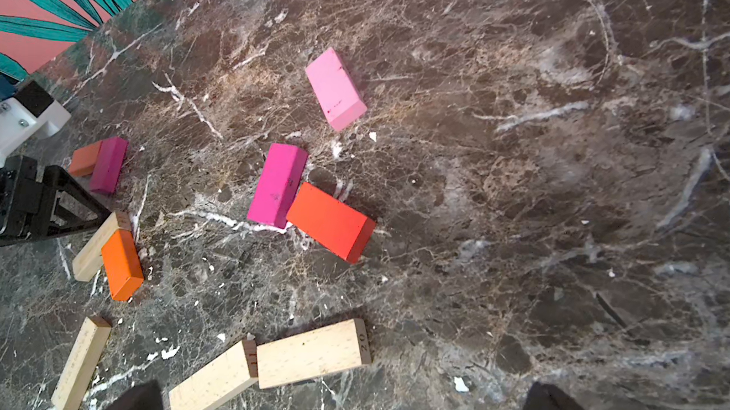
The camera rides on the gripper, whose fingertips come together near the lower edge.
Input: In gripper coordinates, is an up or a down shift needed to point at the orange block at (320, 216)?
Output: Down.
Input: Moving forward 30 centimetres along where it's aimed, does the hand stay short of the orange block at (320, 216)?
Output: Nope.
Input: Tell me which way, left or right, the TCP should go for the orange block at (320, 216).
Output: Left.
